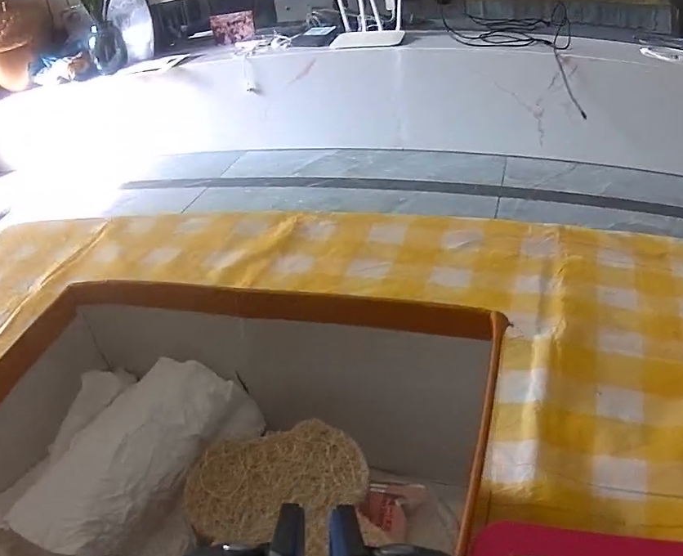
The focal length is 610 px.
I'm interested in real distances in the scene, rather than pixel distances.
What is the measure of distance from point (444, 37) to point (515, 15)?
25.8 cm

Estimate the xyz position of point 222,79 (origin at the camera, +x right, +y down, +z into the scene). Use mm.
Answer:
(-340, -592, 1722)

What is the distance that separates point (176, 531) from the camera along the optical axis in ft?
0.766

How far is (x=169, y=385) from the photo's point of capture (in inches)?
10.61

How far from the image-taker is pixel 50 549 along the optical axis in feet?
0.656

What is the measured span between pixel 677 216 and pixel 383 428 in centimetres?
128.2

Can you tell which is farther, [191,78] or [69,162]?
[69,162]

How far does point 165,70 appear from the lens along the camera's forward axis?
5.719ft

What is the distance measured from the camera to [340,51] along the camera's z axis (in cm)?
158.2

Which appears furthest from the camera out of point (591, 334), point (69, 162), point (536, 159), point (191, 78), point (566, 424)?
point (69, 162)

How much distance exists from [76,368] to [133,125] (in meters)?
1.770

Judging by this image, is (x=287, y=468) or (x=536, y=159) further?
(x=536, y=159)

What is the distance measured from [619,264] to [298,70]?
1.374 metres

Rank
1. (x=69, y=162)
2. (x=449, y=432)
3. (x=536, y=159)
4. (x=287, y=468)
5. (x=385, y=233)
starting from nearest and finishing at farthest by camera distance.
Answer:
(x=287, y=468)
(x=449, y=432)
(x=385, y=233)
(x=536, y=159)
(x=69, y=162)

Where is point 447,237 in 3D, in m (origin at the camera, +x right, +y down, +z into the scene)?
(0.085, -0.034, 0.492)

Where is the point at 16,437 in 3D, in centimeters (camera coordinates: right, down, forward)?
(-15.0, 6.9, 24.7)

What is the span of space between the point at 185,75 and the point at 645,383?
5.554 feet

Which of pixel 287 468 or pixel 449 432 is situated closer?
pixel 287 468

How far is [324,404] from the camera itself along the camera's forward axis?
278 millimetres

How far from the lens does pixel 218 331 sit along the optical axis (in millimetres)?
273

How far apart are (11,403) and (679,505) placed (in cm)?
32.5

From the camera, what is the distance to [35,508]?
0.707 feet

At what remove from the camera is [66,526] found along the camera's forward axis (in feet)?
0.684
